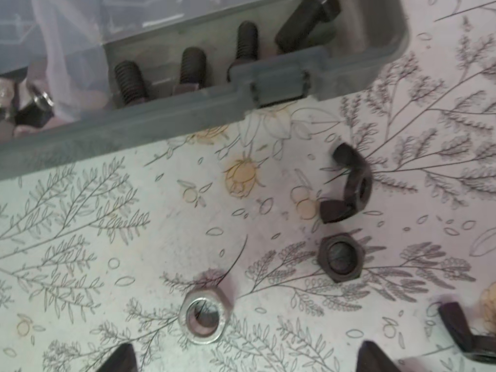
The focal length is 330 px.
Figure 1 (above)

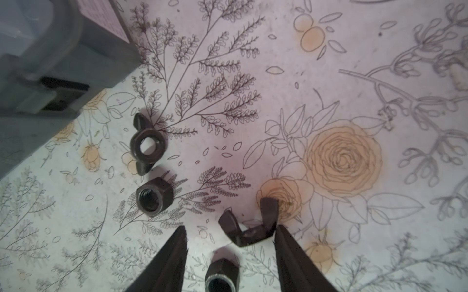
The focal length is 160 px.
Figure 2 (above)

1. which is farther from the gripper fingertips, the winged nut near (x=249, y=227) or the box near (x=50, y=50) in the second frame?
The box
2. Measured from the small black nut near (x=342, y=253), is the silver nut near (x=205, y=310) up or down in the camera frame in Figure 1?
Down
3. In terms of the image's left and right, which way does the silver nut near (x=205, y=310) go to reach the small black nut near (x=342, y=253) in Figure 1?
Right
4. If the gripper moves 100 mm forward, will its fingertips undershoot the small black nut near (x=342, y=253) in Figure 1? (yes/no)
No
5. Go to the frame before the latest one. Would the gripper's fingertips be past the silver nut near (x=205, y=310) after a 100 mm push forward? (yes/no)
Yes
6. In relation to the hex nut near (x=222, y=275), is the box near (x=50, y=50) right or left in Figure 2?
Left
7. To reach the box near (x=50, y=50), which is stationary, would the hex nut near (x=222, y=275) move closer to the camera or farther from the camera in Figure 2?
Closer
